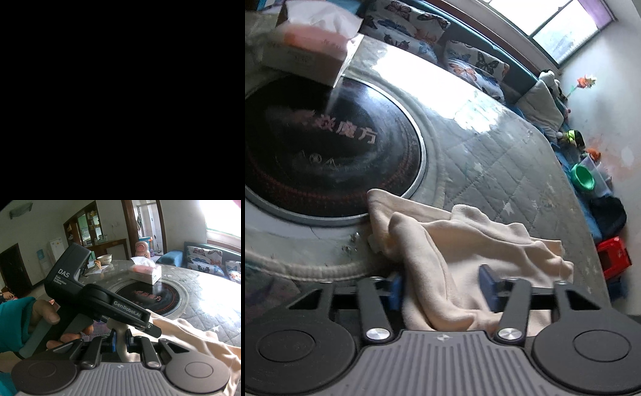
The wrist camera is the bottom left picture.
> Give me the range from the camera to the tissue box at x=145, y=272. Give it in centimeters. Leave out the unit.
41.4
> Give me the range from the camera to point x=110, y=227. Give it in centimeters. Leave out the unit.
230.1
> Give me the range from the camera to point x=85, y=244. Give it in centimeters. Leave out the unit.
400.2
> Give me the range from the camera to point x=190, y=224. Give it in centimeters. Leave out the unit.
120.9
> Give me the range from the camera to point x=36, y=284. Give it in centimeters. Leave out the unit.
335.3
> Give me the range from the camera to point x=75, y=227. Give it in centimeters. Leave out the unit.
337.3
